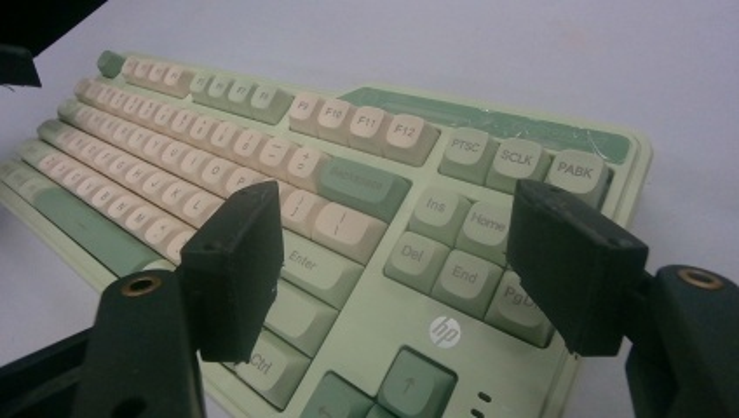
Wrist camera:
Looking at the keyboard at <349, 183> and point <79, 126>, what sits nearer the lens is the keyboard at <349, 183>.
The range from the camera to point <677, 93> is 0.172 m.
Point <422, 265> sits deeper in the scene than point <213, 330>, by 0.055 m.
The range from the camera to point <342, 101> is 0.172 m.
Point <394, 248> has a depth from the camera of 0.134 m.
In this image, the depth of point <255, 366> is roughly 0.128 m.
